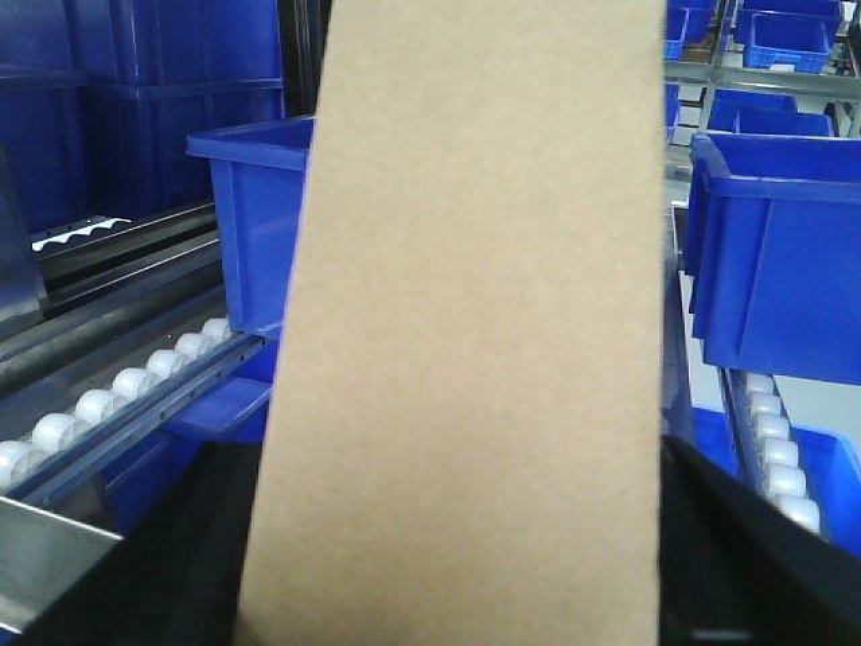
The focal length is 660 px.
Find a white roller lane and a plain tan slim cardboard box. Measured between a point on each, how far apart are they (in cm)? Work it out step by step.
White roller lane: pixel (108, 397), depth ~ 48.4 cm
Plain tan slim cardboard box: pixel (471, 310), depth ~ 8.7 cm
Difference across the image ~ 24.8 cm
Depth difference = 48.4 - 8.7 = 39.7 cm
Distance = sqrt(difference across the image**2 + depth difference**2) = sqrt(24.8**2 + 39.7**2) = 46.8 cm
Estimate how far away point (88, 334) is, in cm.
55.5
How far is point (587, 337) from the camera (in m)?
0.09
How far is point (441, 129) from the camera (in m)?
0.09
